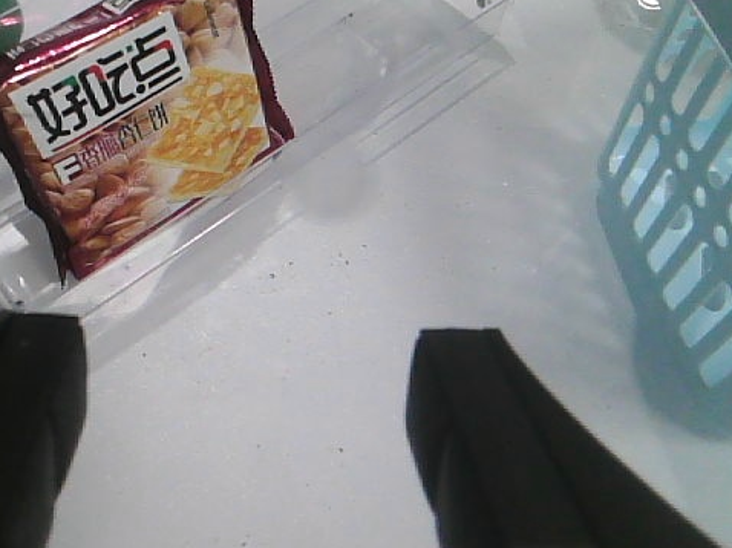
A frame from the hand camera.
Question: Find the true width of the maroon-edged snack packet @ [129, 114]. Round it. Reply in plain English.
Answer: Side to side, the width of the maroon-edged snack packet @ [129, 114] is about 5 in.

